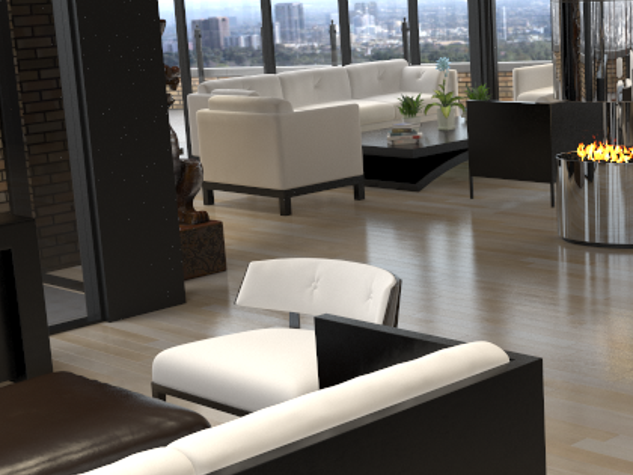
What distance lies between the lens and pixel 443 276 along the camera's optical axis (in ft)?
24.8

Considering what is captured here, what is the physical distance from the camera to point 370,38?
537 inches

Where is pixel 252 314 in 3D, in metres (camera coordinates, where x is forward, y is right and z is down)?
(7.01, -0.33, 0.40)

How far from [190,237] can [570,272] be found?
7.31ft

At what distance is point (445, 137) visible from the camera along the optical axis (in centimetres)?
1102

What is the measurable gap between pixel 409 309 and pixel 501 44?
8.37 m

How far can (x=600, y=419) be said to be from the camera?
16.4 ft

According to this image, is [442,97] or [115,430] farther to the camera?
[442,97]

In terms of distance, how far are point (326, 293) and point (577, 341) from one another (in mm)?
1645

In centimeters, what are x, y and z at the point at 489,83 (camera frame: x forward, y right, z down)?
(1473, 192, -171)

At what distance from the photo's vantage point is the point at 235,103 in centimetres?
1016

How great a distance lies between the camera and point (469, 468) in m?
3.12

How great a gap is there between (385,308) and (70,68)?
2.99 m

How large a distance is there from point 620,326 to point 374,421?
3.61 metres

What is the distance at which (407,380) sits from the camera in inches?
120

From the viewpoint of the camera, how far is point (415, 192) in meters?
10.6

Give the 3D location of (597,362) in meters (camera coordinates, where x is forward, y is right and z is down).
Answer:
(5.72, 1.23, 0.55)

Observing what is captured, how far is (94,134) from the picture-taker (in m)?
6.88

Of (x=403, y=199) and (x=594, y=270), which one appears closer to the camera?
(x=594, y=270)

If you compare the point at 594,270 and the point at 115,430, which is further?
the point at 594,270

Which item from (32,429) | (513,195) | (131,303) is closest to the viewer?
(32,429)

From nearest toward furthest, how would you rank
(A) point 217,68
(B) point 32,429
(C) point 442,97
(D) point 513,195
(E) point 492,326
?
1. (B) point 32,429
2. (E) point 492,326
3. (D) point 513,195
4. (C) point 442,97
5. (A) point 217,68

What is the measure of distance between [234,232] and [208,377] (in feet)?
15.7
